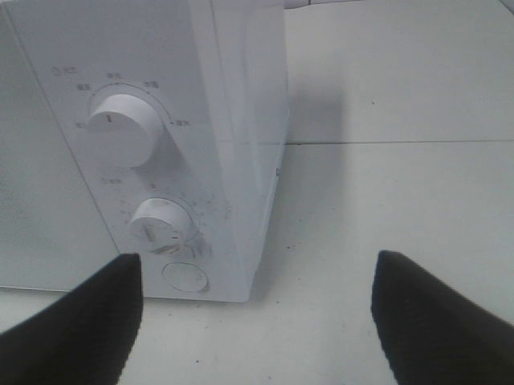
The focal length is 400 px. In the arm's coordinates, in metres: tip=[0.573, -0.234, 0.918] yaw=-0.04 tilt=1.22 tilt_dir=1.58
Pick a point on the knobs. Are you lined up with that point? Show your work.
Knobs: at (125, 128)
Where the gripper would land, going straight down: below the image
Gap right in the image ≈ -0.068 m
Gap up in the image ≈ 0.104 m
Image right, in the arm's axes = (cos(yaw), sin(yaw)) = (cos(-0.04), sin(-0.04)) = (0.999, -0.040)
Image up, in the arm's axes = (-sin(yaw), cos(yaw)) = (0.040, 0.999)
Move = gap right × image right + gap up × image up = -0.068 × (0.999, -0.040) + 0.104 × (0.040, 0.999) = (-0.064, 0.107) m
Goal = tip + move = (0.573, -0.234) + (-0.064, 0.107) = (0.509, -0.127) m
Distance to move = √((-0.064)² + 0.107²) = 0.125 m
Lined up (within 0.02 m)? 0.125 ≥ 0.02, so no
